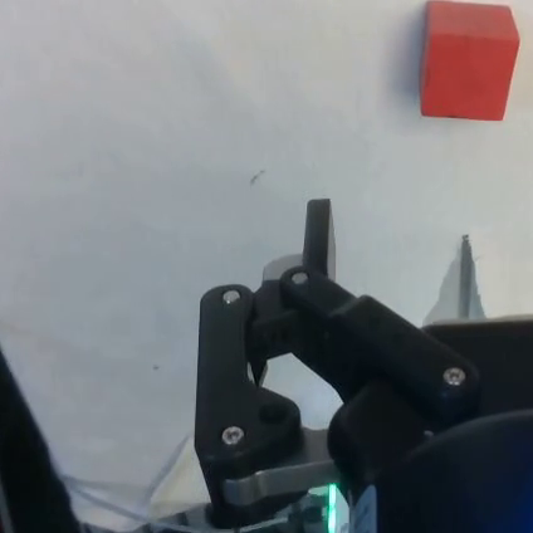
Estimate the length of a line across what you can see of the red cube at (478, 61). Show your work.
True size ≈ 5.1 cm
Edges: (421, 56), (514, 65)
Size in the image = √((514 − 421)² + (65 − 56)²) = 93 px
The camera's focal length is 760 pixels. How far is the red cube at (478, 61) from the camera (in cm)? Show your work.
Distance = focal length × true size ÷ size in the image = 760 × 5.1 ÷ 93 = 41.7 cm
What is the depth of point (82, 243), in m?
0.57
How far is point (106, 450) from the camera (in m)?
0.73
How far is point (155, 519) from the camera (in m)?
0.80
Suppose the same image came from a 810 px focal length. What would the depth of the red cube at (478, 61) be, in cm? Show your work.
Distance = focal length × true size ÷ size in the image = 810 × 5.1 ÷ 93 = 44.4 cm
